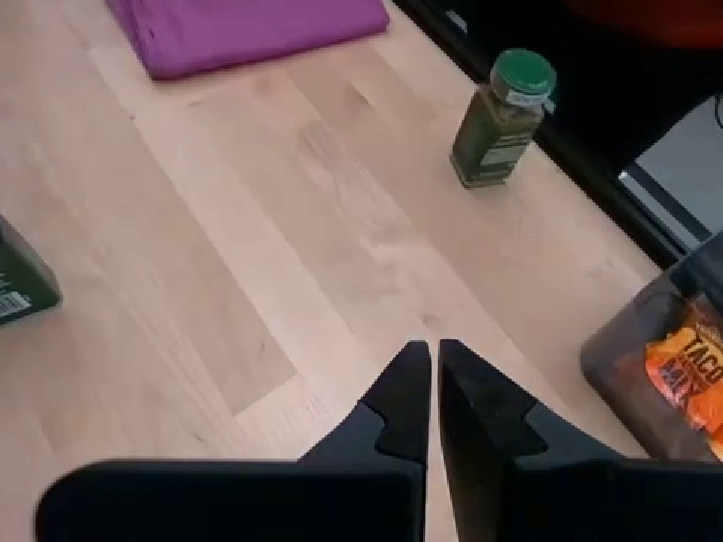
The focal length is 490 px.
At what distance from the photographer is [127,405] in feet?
0.993

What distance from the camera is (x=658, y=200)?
1.611m

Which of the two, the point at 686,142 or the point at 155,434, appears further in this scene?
the point at 686,142

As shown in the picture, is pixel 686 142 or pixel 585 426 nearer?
pixel 585 426

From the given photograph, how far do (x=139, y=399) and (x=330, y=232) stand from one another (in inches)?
6.83

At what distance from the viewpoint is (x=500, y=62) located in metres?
0.336

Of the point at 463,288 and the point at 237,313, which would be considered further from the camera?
the point at 463,288

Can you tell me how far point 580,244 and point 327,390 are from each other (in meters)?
0.244

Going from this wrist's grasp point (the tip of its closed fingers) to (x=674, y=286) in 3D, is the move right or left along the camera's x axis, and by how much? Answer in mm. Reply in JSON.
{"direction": "right", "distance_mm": 184}

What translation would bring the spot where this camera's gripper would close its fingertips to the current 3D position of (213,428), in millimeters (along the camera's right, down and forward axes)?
(-106, 77, 194)

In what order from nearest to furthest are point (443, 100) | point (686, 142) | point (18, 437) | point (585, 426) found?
point (18, 437) → point (585, 426) → point (443, 100) → point (686, 142)

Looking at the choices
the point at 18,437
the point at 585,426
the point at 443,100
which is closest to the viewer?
the point at 18,437

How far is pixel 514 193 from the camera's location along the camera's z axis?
420 millimetres

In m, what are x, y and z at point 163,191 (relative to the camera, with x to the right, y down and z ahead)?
(-0.150, -0.060, 0.378)

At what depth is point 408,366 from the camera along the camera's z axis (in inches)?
3.43

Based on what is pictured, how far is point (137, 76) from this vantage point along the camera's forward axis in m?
0.429

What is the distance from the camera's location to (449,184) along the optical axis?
415mm

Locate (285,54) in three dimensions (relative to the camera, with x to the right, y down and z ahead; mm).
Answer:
(-71, -203, 462)

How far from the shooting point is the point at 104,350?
0.317 metres

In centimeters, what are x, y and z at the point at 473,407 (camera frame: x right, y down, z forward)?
(1.7, 2.0, 7.1)

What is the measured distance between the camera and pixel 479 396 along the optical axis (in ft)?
0.244

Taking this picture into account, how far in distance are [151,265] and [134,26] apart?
0.765ft

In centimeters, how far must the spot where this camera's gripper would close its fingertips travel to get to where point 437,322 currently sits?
24.9

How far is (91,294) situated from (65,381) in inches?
2.34

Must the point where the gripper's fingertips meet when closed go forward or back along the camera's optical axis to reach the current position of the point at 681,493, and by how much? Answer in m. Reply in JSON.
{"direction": "back", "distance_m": 0.074}

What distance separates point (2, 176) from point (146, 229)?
0.115 meters

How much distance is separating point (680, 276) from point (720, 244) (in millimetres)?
45
